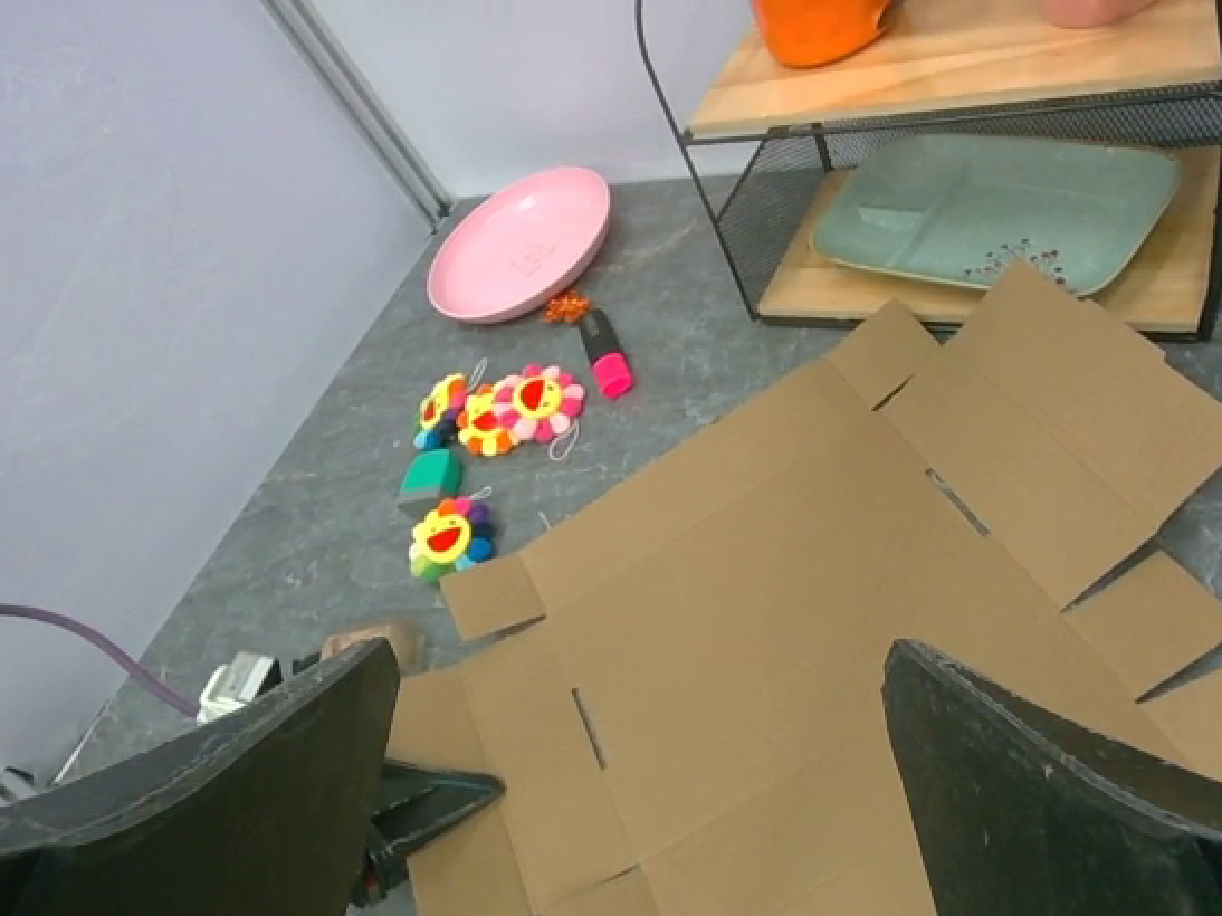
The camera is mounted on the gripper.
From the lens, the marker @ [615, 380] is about 67.0 centimeters away.
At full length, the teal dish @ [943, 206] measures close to 21.5 centimeters.
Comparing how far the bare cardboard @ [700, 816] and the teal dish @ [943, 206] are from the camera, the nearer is the bare cardboard.
